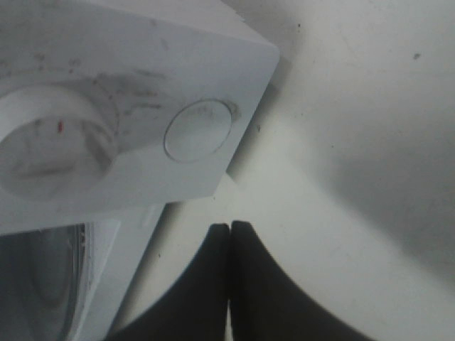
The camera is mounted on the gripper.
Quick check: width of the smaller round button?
~34 millimetres
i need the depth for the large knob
~105 millimetres
